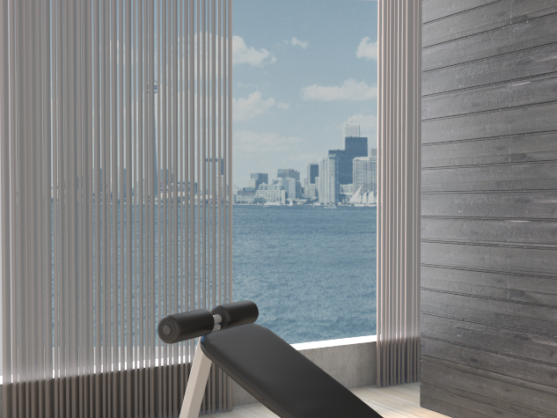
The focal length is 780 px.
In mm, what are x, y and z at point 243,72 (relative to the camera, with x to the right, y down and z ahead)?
(-1458, -5748, 33320)

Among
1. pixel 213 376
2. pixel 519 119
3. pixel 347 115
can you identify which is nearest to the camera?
pixel 519 119

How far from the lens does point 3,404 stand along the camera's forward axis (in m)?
3.54

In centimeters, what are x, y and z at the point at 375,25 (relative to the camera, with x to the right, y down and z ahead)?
(413, -779, 3316)

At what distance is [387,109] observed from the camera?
4.55m

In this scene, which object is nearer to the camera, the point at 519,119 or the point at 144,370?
the point at 519,119

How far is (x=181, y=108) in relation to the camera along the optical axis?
3.93 m

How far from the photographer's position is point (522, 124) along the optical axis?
3439mm

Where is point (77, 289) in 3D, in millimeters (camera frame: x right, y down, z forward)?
(-933, 380, 3736)

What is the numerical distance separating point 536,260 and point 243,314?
4.91 feet

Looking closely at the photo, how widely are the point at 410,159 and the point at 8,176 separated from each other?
2.23m

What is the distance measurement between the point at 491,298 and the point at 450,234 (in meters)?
0.42

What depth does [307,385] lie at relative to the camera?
2.30 meters

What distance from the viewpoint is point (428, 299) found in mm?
4022

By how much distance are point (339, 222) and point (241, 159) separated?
4913 millimetres

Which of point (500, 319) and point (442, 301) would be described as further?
point (442, 301)

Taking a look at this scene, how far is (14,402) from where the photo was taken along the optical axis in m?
3.56

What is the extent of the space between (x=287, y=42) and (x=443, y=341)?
99.6 ft

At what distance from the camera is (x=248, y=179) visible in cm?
3333

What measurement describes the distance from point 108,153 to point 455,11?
1823 mm

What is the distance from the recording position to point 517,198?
11.4 ft

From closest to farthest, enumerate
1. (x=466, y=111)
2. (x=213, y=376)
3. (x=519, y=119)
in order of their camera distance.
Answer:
(x=519, y=119)
(x=466, y=111)
(x=213, y=376)

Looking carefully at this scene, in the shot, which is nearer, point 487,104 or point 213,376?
point 487,104
